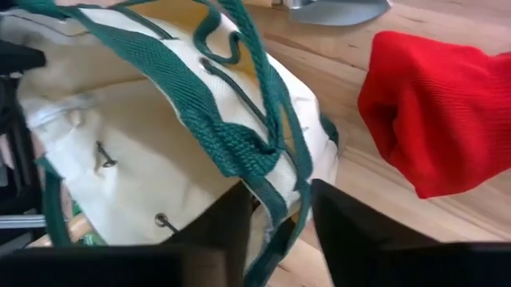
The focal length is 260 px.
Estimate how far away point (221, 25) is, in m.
0.127
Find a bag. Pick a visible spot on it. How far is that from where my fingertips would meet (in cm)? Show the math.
Where the fingertips would meet: pixel (286, 187), depth ≈ 10.9 cm
Bag: pixel (148, 156), depth ≈ 20.9 cm
Forward = object depth - fingertip depth = 20.9 - 10.9 = 10.0 cm
Right of the fingertips ≈ -10.2 cm
Down from the fingertips ≈ -0.8 cm
Total distance = sqrt(forward^2 + right^2 + down^2) = sqrt(10.0^2 + (-10.2)^2 + (-0.8)^2) = 14.3 cm
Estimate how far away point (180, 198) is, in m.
0.200
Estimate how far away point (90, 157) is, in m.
0.186
